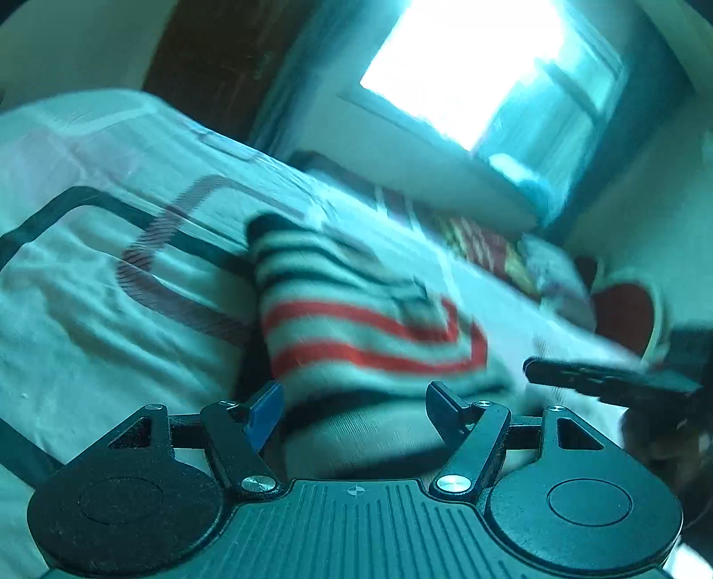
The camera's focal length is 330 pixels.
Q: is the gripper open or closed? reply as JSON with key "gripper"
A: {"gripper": "open"}
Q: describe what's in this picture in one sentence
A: A gripper faces a bundle of striped fabric on a patterned bed, with cushions and a bright window behind it.
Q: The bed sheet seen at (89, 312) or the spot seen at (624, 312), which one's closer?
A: The bed sheet
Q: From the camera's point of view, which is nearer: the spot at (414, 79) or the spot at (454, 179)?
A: The spot at (414, 79)
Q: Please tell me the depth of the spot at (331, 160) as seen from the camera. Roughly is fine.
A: 1.7 metres
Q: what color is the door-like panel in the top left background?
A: dark brown
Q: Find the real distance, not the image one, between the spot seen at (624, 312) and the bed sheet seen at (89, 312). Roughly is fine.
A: 2.3 metres
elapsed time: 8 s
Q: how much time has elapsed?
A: 8 s have elapsed.
